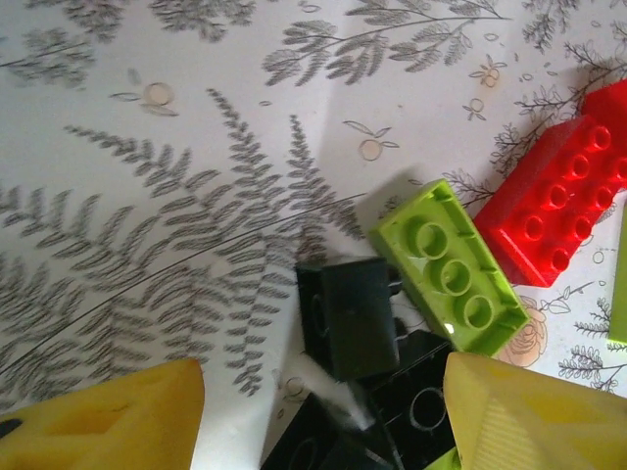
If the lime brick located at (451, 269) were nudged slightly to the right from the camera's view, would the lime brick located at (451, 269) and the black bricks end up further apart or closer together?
further apart
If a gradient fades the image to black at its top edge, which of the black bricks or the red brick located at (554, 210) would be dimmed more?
the red brick
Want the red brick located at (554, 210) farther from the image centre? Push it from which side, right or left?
left
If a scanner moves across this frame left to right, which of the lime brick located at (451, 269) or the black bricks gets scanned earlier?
the black bricks
